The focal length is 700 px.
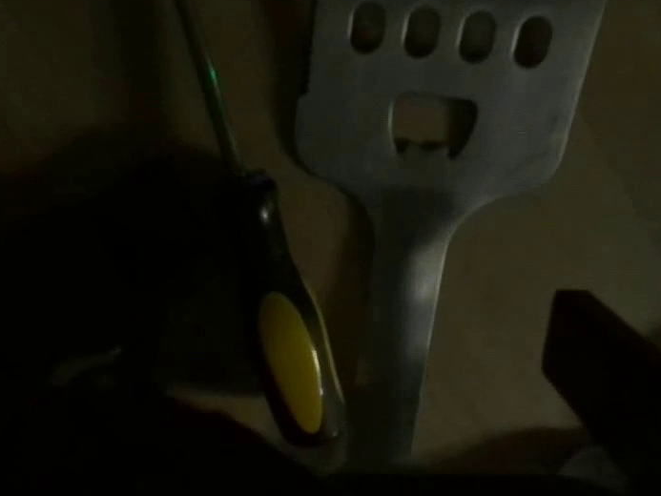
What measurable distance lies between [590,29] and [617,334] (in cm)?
12.1

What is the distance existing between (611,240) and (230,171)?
0.131m

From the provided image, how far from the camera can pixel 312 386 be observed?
0.759ft

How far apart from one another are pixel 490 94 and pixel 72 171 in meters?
0.143

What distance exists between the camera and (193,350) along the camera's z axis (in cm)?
25.8

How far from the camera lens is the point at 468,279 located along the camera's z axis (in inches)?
10.03

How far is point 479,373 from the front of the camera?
0.265 m

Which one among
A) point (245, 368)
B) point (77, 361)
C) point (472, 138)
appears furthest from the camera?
point (245, 368)

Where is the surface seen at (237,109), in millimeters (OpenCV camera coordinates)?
(-31, -47, 234)

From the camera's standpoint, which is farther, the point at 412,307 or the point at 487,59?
the point at 412,307

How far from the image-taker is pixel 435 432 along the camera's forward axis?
0.271 meters

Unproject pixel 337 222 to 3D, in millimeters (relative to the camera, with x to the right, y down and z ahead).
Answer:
(2, -9, 247)

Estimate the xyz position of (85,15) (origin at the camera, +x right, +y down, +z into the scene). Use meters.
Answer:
(-0.081, -0.077, 0.223)

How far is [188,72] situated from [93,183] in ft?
0.169

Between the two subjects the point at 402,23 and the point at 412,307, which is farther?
the point at 412,307

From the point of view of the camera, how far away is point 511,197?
0.811 feet

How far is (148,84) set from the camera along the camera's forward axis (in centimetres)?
23.0

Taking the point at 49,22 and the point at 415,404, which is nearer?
the point at 49,22

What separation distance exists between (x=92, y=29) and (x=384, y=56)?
0.097 m

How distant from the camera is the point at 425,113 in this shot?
238mm

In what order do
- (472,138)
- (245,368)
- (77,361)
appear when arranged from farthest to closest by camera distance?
(245,368)
(472,138)
(77,361)

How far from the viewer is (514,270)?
0.835ft
